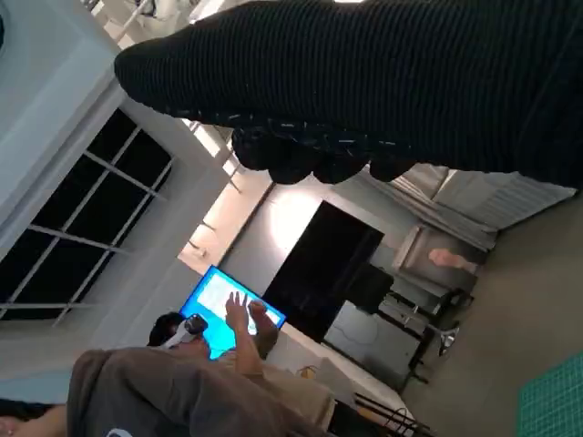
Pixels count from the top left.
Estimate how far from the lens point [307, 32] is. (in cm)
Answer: About 7 cm.
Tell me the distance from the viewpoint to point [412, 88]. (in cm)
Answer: About 6 cm.
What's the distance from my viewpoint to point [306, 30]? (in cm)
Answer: About 7 cm.
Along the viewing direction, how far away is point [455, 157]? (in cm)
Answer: About 6 cm.
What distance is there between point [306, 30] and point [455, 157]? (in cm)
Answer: About 4 cm.
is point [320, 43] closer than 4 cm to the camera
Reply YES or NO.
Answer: NO.
